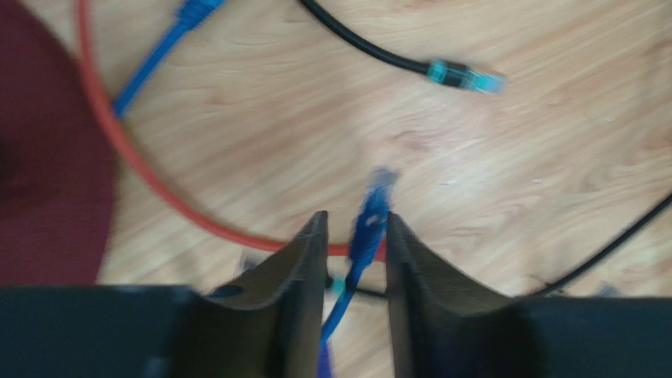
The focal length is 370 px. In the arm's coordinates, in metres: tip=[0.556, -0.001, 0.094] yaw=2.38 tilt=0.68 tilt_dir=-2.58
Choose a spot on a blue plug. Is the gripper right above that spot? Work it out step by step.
Blue plug: at (379, 186)
Spot straight below the gripper: (335, 181)
Offset right in the picture ~ 0.027 m
Offset up in the picture ~ -0.004 m
Picture right, in the arm's axes = (cos(yaw), sin(yaw)) = (cos(2.38), sin(2.38)) = (-0.724, 0.690)
Picture up, in the arm's axes = (-sin(yaw), cos(yaw)) = (-0.690, -0.724)
Move = offset right * picture right + offset up * picture up = 0.027 * (-0.724, 0.690) + (-0.004) * (-0.690, -0.724) = (-0.017, 0.022) m
Target = tip + move = (0.556, -0.001) + (-0.017, 0.022) = (0.539, 0.021) m
Distance to move = sqrt((-0.017)**2 + 0.022**2) = 0.028 m
Lined up (within 0.02 m)? 0.028 >= 0.02, so no
